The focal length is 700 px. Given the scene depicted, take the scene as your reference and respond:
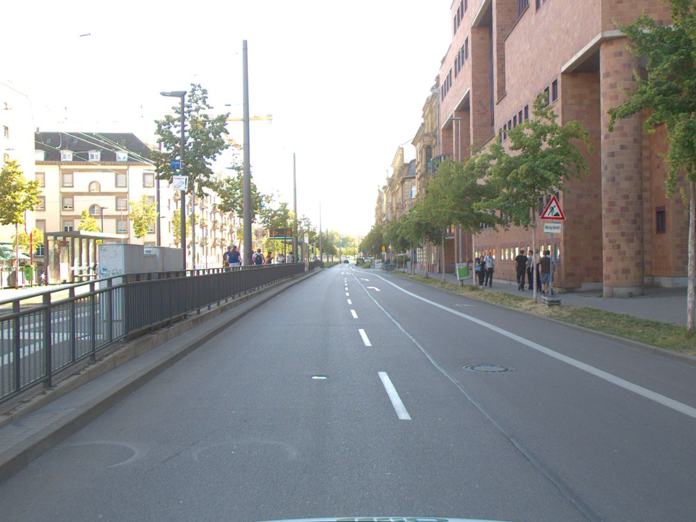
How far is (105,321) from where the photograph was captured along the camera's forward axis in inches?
357

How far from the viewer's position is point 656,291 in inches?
972

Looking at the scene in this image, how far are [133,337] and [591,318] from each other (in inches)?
476

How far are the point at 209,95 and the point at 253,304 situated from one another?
6535mm

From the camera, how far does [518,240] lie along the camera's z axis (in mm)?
36075

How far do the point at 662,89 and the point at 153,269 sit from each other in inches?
402

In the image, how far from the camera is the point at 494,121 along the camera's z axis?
41.3m

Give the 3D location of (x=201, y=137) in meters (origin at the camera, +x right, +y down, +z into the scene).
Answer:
(-3.82, -3.06, 18.30)

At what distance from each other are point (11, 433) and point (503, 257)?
36.1 metres

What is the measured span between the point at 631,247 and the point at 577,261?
460 cm

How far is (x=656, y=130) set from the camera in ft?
41.5

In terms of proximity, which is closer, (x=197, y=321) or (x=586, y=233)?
(x=197, y=321)

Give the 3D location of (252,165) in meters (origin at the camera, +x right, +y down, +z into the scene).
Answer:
(-4.27, -4.09, 31.40)

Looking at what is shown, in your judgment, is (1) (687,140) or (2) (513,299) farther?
(2) (513,299)

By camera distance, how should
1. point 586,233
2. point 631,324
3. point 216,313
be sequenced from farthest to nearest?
point 586,233, point 216,313, point 631,324

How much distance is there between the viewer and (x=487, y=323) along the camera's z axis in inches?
682

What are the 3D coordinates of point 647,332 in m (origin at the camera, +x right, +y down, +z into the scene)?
(6.29, 1.42, 14.69)

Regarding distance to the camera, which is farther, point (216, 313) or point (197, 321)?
point (216, 313)

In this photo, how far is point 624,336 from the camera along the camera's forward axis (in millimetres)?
13936

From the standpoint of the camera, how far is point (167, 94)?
1498 centimetres

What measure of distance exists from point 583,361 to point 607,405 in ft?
11.2

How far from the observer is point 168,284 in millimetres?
12710

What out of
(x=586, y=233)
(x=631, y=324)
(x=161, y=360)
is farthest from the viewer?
(x=586, y=233)
